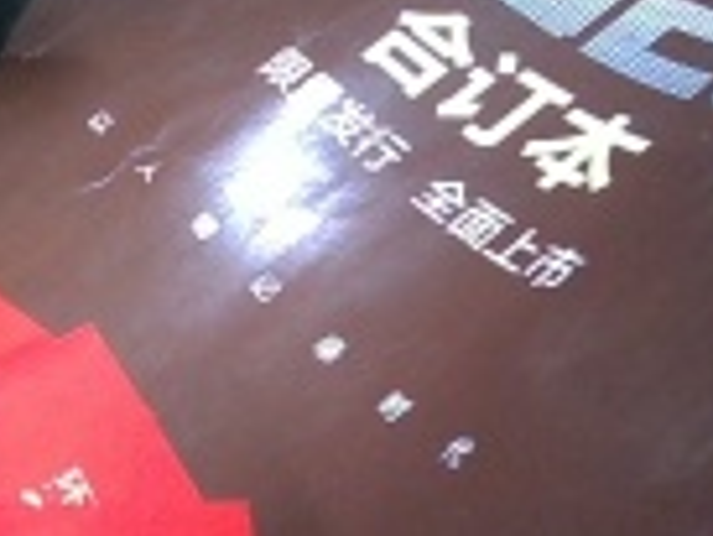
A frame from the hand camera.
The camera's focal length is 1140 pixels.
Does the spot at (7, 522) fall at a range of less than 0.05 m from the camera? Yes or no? No.
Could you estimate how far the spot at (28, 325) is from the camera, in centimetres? 14.5 cm.
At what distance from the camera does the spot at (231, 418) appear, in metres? 0.127 m.
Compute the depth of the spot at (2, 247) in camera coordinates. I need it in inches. 6.0 in.
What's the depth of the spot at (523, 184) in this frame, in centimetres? 13.6 cm.
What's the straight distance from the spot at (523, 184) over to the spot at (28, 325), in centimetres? 6.5 cm.
